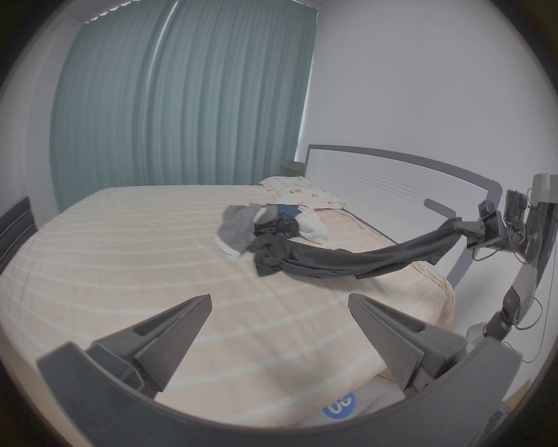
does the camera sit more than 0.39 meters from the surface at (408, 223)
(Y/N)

Y

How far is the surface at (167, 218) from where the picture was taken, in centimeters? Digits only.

61

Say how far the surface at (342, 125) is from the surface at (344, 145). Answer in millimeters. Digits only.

174

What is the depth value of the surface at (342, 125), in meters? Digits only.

0.97

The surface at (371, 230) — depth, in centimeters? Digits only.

77

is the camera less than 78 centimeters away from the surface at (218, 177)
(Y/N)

N

